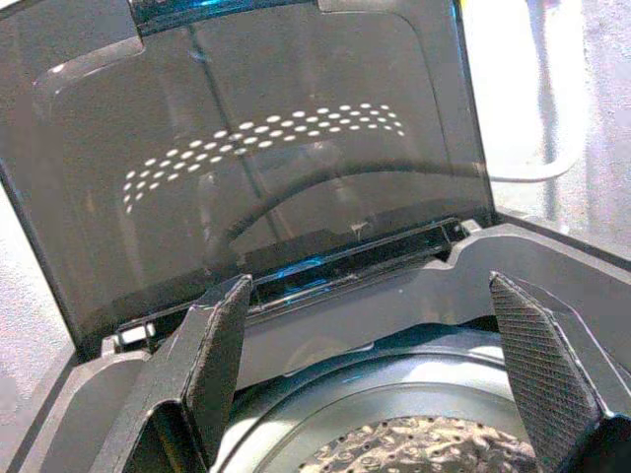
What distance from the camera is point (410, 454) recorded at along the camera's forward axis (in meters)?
0.410

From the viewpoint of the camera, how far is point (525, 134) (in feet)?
2.062

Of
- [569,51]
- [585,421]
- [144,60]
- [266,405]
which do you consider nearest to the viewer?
[585,421]

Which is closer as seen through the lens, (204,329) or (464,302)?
(204,329)

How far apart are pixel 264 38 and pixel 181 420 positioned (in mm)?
341

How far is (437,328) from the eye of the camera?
42.0 centimetres

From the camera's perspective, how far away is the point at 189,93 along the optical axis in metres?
0.341

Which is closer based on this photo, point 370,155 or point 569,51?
point 370,155

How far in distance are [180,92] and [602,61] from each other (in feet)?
2.059

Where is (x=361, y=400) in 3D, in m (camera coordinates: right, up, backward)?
(0.052, -0.188, -0.452)

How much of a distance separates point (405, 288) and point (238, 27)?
0.277 metres

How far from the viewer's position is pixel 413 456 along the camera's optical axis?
0.406 meters

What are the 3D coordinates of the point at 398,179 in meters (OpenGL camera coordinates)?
(0.083, 0.055, -0.397)

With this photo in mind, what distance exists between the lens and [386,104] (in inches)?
14.81

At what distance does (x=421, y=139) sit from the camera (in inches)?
15.37

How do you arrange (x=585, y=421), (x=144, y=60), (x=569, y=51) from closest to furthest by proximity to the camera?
1. (x=585, y=421)
2. (x=144, y=60)
3. (x=569, y=51)

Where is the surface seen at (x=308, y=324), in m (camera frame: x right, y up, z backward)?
(-0.007, -0.084, -0.375)

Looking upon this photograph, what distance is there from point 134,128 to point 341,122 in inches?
7.16

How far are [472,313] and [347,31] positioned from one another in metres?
0.291

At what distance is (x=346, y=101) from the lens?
1.209ft

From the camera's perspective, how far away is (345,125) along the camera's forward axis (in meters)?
0.374

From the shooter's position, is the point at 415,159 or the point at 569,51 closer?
the point at 415,159

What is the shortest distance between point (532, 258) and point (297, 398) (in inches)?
11.11
